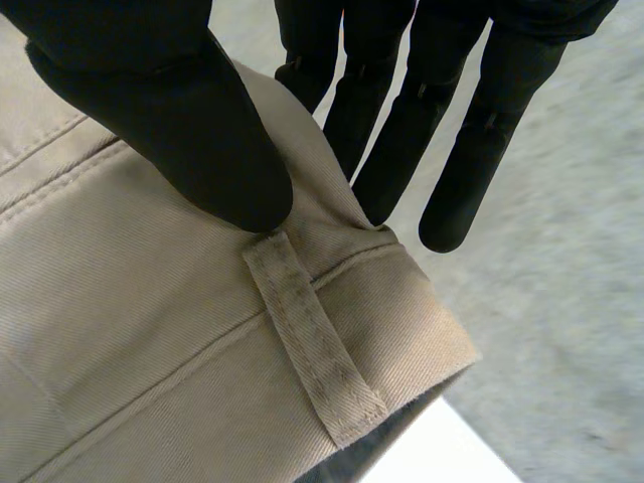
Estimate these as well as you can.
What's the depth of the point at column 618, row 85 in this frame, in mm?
451 mm
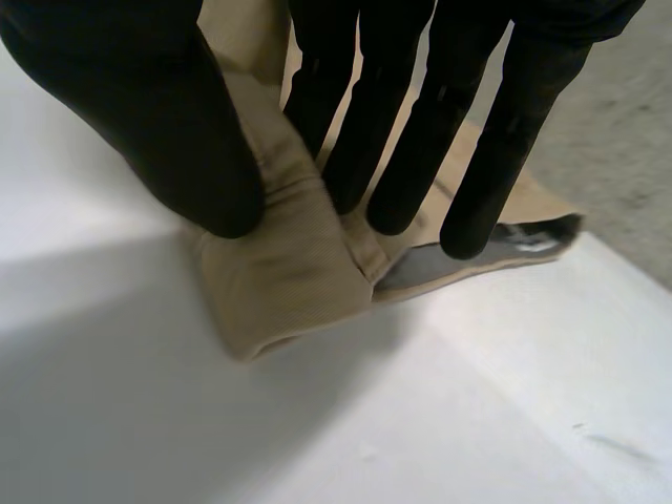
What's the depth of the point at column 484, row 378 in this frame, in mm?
309 mm
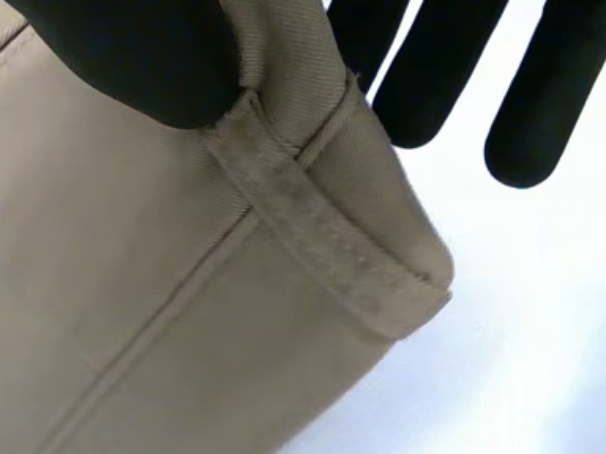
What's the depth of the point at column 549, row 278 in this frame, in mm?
419 mm
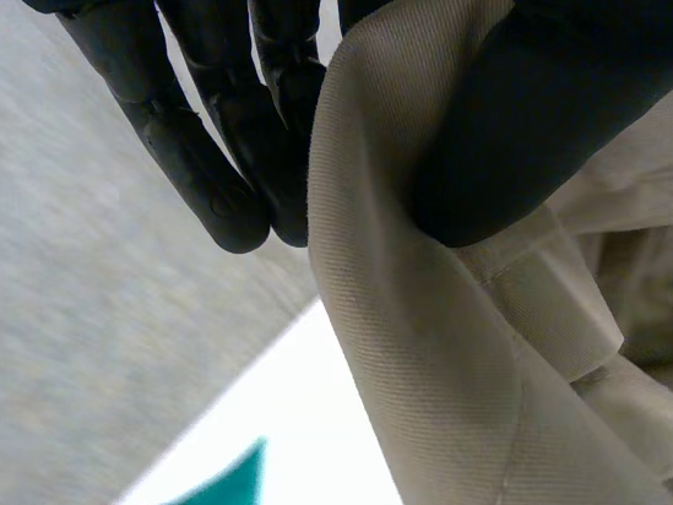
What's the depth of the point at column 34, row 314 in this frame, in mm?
565 mm
